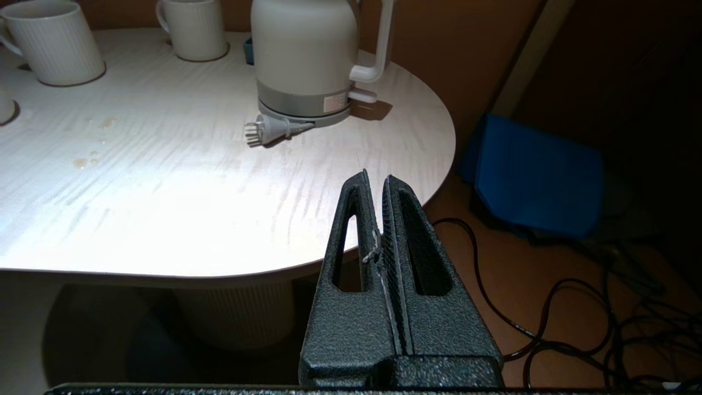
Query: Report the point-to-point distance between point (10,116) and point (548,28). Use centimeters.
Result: ~92.4cm.
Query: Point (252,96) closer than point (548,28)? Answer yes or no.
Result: Yes.
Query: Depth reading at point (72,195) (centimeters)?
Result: ~35.8cm.
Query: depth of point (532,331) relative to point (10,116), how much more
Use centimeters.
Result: ~18.0cm.
